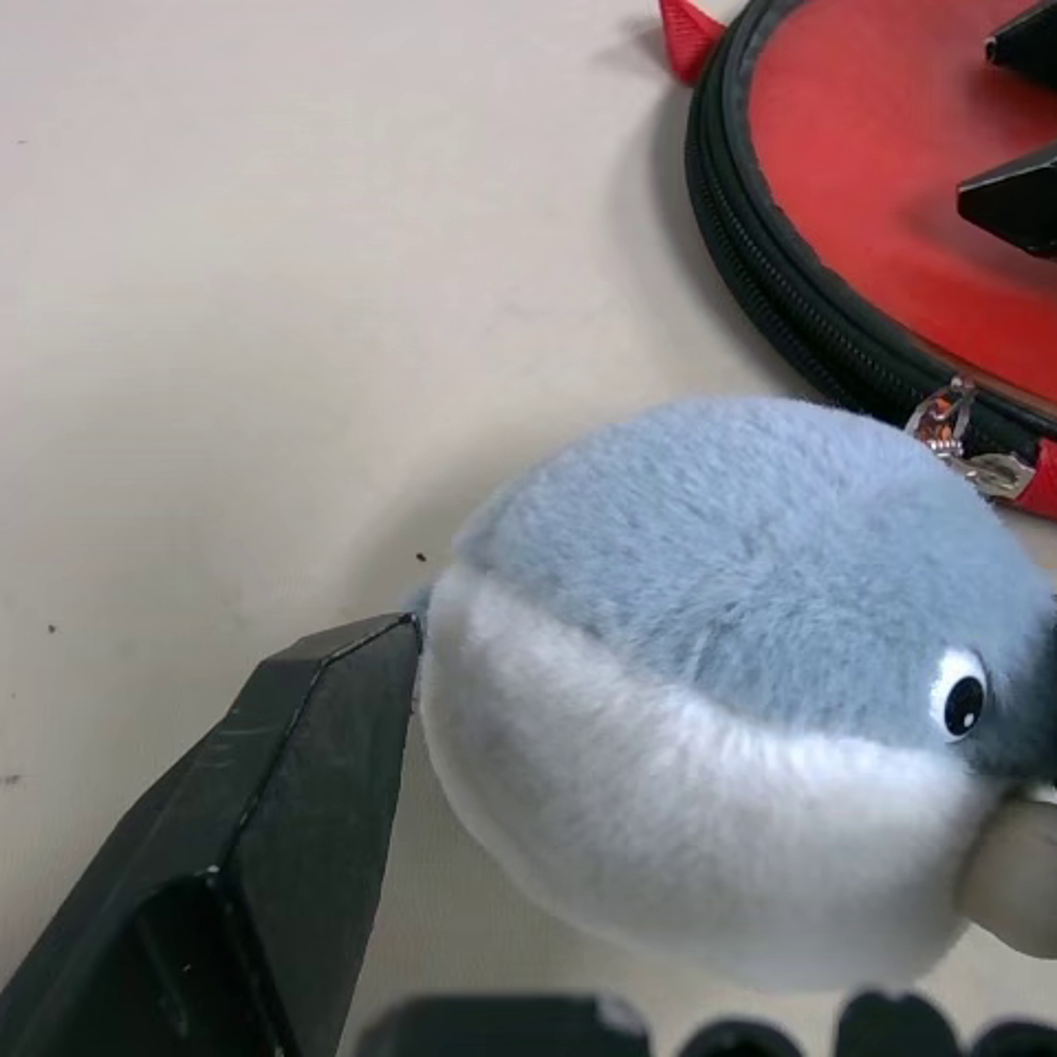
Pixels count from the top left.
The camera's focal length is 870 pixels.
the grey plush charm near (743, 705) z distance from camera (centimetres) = 8.0
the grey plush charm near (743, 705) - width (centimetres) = 6.8
